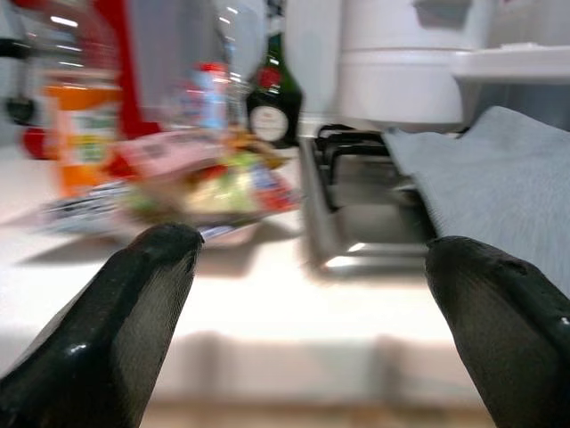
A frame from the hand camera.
<question>When you look at this picture and think about how far things are from the camera, which would you say is nearer, point 390,60 or the snack bag @ 206,178?</question>
<answer>the snack bag @ 206,178</answer>
<question>Depth of point 163,313 from the viewer? (Unit: millimeters) Roughly is fine. Don't use digits.</question>
<answer>seventy-seven millimetres</answer>
<question>Point 60,224 closer than point 511,326? Answer yes or no.</question>
<answer>no</answer>
<question>please estimate depth for point 223,203
(Unit: millimeters) Roughly is fine. Don't use digits.</question>
<answer>one hundred ninety millimetres</answer>
<question>What is the depth value of point 482,201? (Unit: millimeters) Roughly is fine. Don't use digits.</question>
<answer>one hundred eighty-five millimetres</answer>
